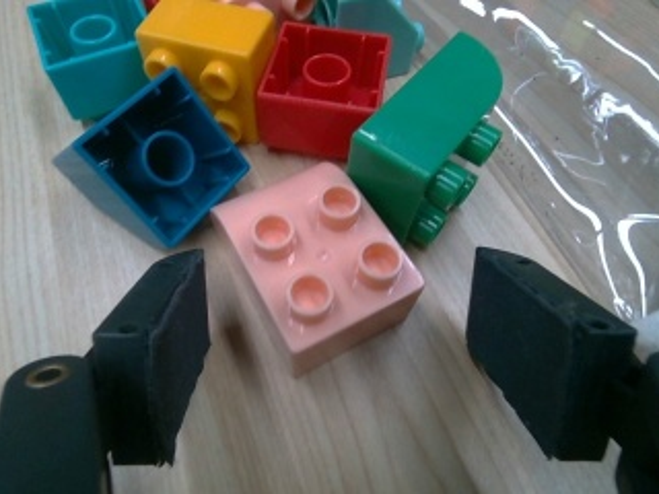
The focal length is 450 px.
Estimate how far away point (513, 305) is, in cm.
7.7
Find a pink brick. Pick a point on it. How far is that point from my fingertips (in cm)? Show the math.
Where the fingertips would meet: at (335, 273), depth ≈ 11.2 cm
Pink brick: at (332, 272), depth ≈ 9.4 cm
Forward = object depth − fingertip depth = 9.4 − 11.2 = -1.8 cm
Right of the fingertips ≈ -0.2 cm
Down from the fingertips ≈ -0.1 cm
Total distance = √(forward² + right² + down²) = √((-1.8)² + (-0.2)² + (-0.1)²) = 1.8 cm
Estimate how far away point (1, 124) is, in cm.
14.0
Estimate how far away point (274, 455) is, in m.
0.09
